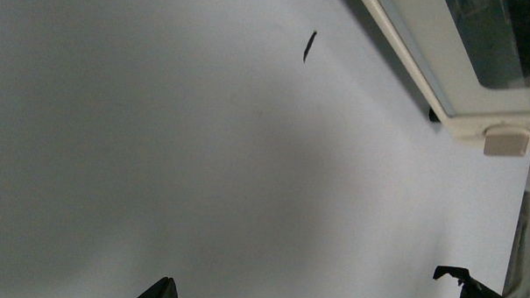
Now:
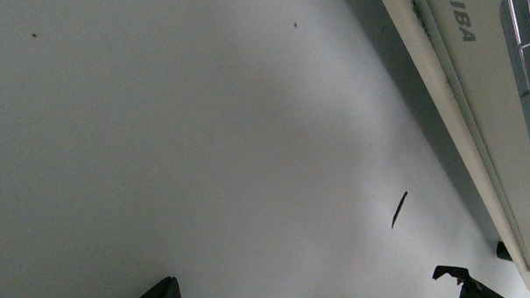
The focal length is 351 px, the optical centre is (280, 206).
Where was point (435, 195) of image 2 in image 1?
[349, 41]
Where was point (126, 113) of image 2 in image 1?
out of view
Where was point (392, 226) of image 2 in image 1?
[304, 60]
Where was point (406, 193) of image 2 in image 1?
[315, 32]
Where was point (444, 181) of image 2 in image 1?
[358, 30]
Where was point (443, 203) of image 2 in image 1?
[360, 51]
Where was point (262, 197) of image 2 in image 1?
[164, 3]
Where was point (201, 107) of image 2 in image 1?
out of view
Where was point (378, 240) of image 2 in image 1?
[290, 69]
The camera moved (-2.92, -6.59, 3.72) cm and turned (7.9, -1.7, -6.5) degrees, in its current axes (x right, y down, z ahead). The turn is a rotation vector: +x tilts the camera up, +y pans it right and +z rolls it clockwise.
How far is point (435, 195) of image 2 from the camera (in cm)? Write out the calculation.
Same point in image 1: (349, 41)
Lens distortion: small
Without the rotation = (349, 41) rotated by (-7.9, 1.7, 6.5) degrees = (371, 105)
Disparity in y = 105 - 195 = -90 px
Pixels from centre = 105 - 206 = -101 px
Depth = (focal length * move down - pixels from centre * move ahead) / disparity = (351 * (-6.59) - (-101) * 3.72) / (-90) = (-2313.09 - (-375.72)) / (-90) = -1937.37 / (-90) = 21.5 cm
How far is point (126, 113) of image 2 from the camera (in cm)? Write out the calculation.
Same point in image 1: out of view, so can't triangulate
Depth by eye ≈ 8.9 cm
